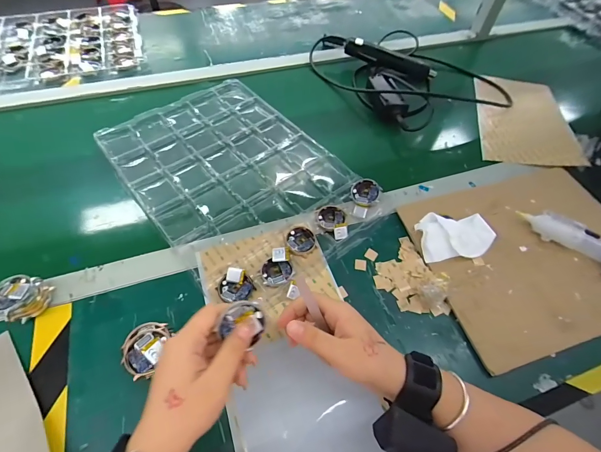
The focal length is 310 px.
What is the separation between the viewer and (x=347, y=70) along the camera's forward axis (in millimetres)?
746

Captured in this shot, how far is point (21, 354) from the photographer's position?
358mm

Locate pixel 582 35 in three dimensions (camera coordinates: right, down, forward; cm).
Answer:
(84.9, -57.4, 95.0)

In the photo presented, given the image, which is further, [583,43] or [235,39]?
[583,43]

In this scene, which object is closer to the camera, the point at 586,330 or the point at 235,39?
the point at 586,330

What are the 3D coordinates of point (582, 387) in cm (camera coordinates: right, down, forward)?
(32.7, 18.7, 36.5)

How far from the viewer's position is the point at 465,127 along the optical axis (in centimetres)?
64.5

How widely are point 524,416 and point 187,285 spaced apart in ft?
1.308

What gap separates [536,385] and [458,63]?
0.840 meters

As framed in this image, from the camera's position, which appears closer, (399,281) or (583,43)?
(399,281)

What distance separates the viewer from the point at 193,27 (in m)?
0.803

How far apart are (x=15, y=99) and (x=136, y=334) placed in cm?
59.3

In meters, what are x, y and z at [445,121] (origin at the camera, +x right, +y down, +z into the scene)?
(0.301, -0.218, 0.656)

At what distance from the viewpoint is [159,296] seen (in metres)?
0.405

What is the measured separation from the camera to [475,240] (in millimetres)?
446

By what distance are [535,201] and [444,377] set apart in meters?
0.349

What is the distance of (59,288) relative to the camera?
1.319 feet

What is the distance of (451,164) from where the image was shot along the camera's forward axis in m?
0.571

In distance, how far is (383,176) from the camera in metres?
0.697

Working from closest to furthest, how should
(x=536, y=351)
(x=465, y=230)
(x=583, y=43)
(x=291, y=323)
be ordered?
(x=291, y=323), (x=536, y=351), (x=465, y=230), (x=583, y=43)

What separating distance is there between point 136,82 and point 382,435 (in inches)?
28.46

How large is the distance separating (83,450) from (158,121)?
0.511m

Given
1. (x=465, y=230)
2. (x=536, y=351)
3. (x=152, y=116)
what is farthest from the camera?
(x=152, y=116)
